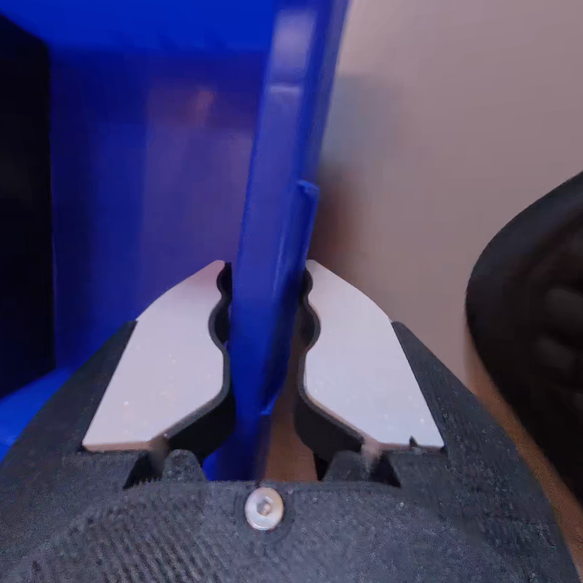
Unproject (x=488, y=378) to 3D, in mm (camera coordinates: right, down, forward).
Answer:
(79, 35, 140)

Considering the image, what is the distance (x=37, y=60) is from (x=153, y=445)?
191 millimetres

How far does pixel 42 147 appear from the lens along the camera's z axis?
15.6 cm

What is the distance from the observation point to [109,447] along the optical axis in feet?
0.20

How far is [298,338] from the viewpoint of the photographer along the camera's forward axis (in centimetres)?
15.8

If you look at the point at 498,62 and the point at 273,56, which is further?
the point at 498,62

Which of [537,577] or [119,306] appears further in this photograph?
[119,306]

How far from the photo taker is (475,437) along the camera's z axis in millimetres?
68

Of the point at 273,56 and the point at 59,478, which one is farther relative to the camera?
the point at 273,56

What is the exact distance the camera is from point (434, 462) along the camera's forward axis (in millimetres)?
63

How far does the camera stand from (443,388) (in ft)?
0.26

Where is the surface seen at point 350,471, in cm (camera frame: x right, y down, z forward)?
(1.0, 3.2, 5.9)

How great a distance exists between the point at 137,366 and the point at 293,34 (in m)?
0.10

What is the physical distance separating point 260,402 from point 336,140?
4.20 inches

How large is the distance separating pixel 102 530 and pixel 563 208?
0.470 feet

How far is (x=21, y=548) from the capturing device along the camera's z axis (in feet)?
0.15

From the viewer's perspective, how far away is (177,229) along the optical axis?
0.15 metres
